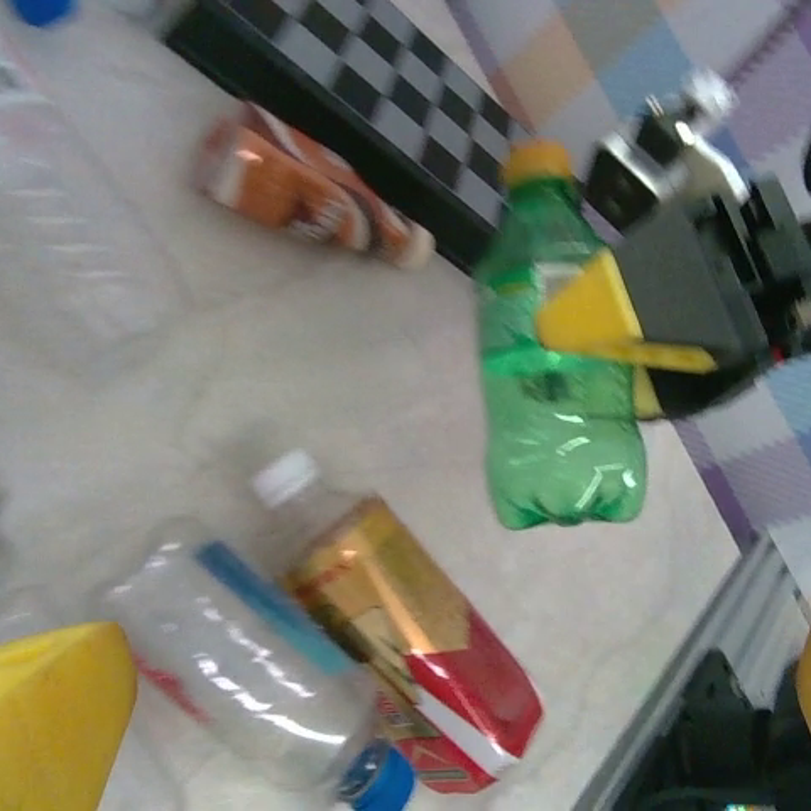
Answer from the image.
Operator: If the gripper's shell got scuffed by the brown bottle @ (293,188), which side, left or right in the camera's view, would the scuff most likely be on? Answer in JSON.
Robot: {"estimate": "left"}
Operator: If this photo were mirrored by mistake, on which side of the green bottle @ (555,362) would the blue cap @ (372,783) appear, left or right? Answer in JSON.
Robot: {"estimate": "right"}
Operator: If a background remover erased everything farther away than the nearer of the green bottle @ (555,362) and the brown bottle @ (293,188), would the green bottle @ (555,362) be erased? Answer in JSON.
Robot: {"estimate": "no"}
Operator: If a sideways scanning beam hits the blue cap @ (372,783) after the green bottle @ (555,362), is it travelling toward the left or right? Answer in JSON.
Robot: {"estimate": "left"}
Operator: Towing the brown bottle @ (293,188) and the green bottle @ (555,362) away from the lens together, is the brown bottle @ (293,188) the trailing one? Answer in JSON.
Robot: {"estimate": "no"}
